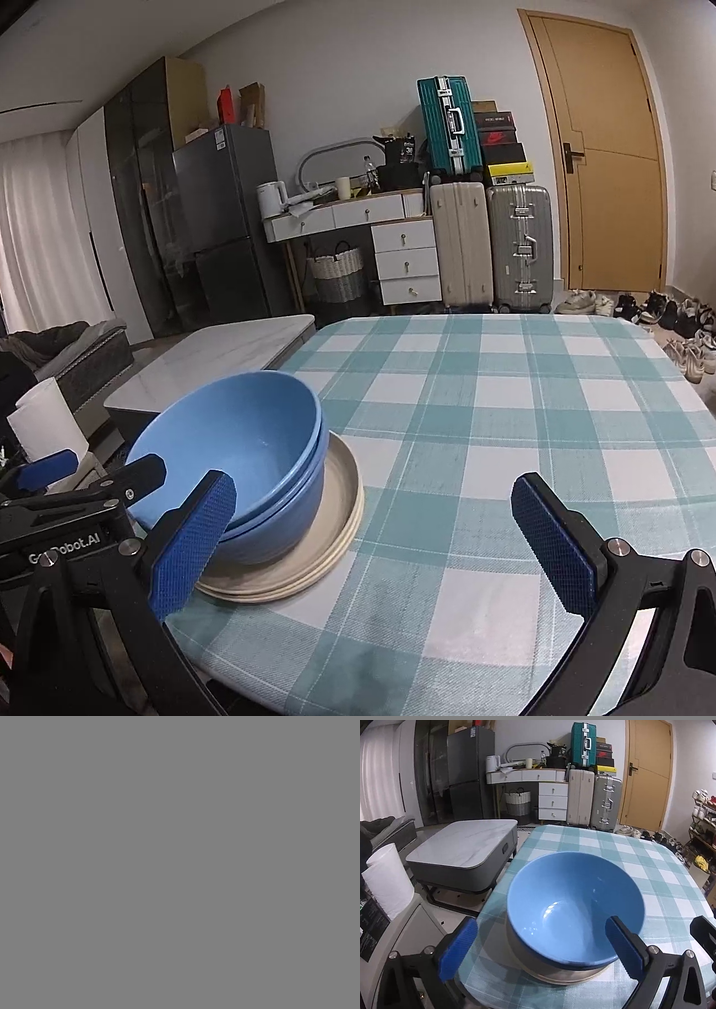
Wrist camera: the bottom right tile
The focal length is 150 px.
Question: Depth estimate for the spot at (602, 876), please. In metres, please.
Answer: 0.218 metres

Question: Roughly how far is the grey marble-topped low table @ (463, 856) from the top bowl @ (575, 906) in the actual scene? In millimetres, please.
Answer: 569 millimetres

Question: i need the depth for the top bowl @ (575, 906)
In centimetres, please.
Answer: 23.0 centimetres

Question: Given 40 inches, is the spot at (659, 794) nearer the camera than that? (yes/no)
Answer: No

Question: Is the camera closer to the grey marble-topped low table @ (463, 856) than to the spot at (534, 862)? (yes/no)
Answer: No

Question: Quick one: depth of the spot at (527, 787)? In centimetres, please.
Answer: 190.4 centimetres

